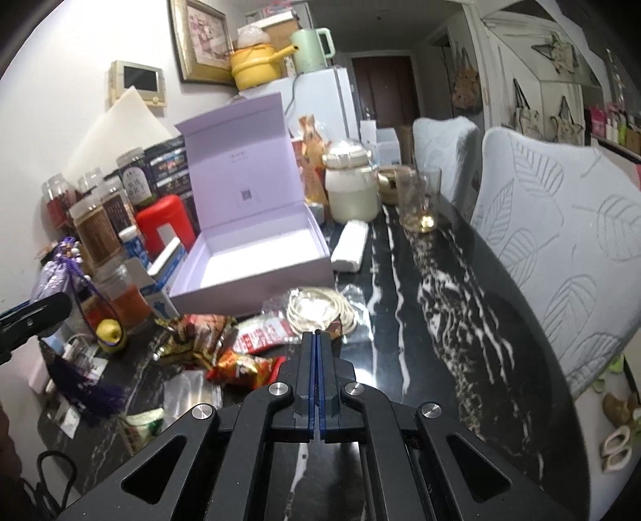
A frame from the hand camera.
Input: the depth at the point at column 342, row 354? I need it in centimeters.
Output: Around 24.2 centimeters.
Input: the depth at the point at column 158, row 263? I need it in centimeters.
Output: Around 30.6 centimeters.
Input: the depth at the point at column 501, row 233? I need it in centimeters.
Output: Around 35.4 centimeters.
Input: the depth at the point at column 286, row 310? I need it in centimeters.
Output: Around 28.5 centimeters.
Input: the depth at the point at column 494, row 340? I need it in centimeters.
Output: Around 20.7 centimeters.
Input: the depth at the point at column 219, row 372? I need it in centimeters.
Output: Around 20.8 centimeters.
